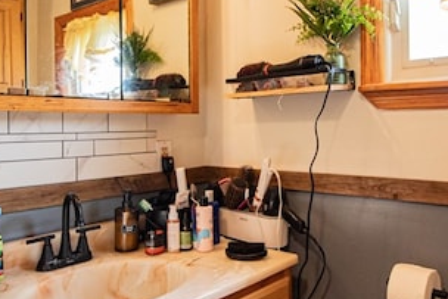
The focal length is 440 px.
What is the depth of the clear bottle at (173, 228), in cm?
145.0
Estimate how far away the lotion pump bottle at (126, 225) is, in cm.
144.5
